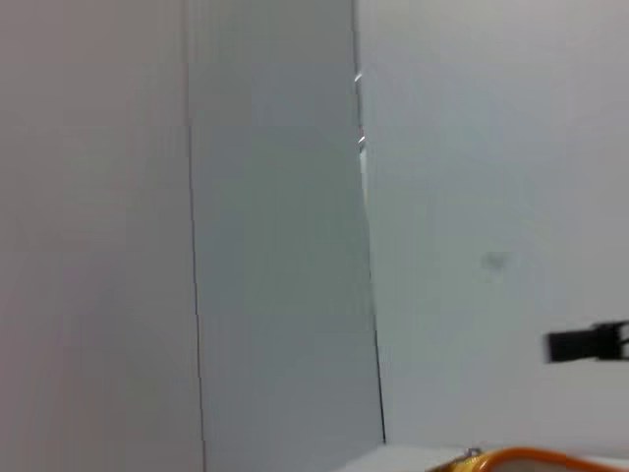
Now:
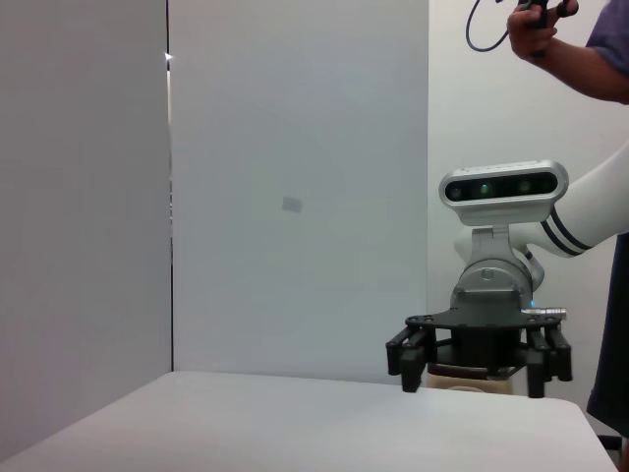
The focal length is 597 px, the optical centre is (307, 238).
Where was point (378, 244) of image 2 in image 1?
[601, 299]
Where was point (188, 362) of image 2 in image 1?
[399, 433]
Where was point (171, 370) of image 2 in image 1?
[383, 441]
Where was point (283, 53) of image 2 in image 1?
[472, 112]
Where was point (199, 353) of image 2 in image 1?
[409, 424]
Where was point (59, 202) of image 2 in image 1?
[271, 274]
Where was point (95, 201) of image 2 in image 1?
[302, 272]
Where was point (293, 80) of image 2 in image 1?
[484, 136]
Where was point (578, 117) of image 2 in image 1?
out of view
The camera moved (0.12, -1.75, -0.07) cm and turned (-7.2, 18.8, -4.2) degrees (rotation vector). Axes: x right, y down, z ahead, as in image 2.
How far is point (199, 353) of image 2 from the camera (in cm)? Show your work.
In image 1: (409, 424)
Lens distortion: small
Without the rotation = (409, 424) rotated by (7.2, -18.8, 4.2) degrees = (200, 344)
Parallax in y = 344 - 353 = -9 px, too small to triangulate
Depth by eye ~ 97.1 cm
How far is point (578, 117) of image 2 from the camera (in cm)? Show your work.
In image 1: out of view, so can't triangulate
Depth by eye ~ 178.2 cm
